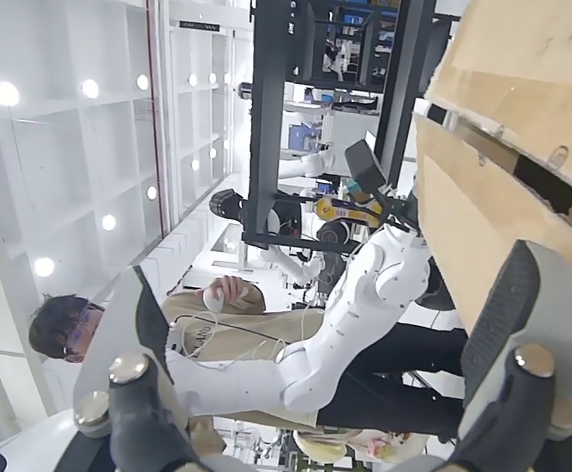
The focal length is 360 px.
The distance between the lens and point (318, 422) is 104.8 cm.
The distance between the lens and point (83, 55) is 451.1 cm.
The distance between the lens and point (456, 366) is 107.8 cm.
